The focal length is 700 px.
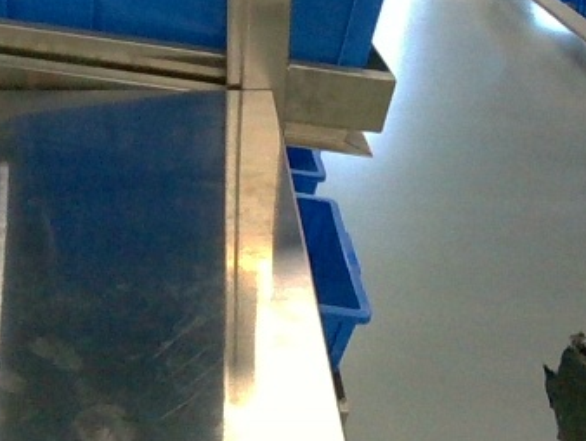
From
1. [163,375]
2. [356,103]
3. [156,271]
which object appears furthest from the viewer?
[356,103]

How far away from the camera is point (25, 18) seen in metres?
0.782

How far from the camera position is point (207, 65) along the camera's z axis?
0.776 meters

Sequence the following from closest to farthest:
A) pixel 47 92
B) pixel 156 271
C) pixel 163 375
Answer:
pixel 163 375 → pixel 156 271 → pixel 47 92

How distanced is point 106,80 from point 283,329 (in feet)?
1.432

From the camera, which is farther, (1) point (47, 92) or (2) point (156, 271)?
(1) point (47, 92)

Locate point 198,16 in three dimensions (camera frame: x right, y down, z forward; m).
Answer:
(-0.110, -0.237, 0.795)

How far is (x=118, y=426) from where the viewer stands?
0.348 meters

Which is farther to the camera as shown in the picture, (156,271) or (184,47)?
(184,47)

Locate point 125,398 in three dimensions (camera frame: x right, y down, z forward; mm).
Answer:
(-89, 95, 365)

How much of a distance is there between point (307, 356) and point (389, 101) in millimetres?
489

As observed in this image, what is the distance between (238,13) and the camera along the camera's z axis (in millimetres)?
704

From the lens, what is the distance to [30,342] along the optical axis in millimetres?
395

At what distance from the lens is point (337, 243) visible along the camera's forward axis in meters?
1.250

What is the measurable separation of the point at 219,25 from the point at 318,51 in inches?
4.73

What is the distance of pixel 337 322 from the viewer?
1083 mm

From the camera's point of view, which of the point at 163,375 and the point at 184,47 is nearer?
the point at 163,375

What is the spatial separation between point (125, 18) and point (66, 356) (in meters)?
0.514

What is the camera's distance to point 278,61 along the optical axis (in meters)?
0.735

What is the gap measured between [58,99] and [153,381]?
1.391 ft

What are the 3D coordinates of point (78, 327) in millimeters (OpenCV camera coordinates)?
(-129, 65, 411)

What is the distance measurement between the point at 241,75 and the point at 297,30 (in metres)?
0.110

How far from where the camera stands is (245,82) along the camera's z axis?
0.746m
